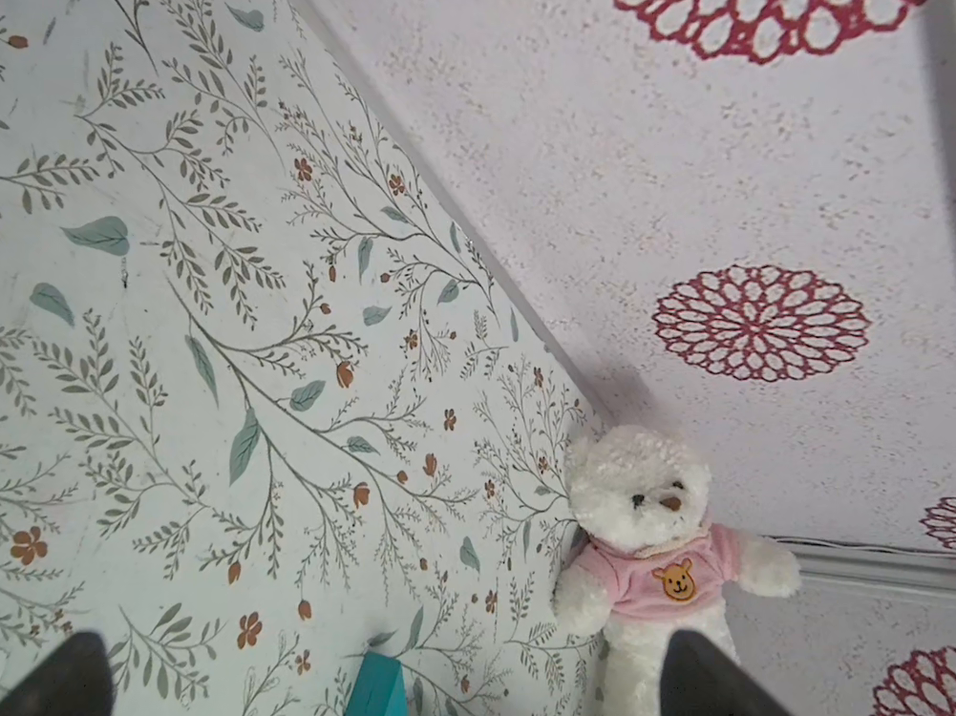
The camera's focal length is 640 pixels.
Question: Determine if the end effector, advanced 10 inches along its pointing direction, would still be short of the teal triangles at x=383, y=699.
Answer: no

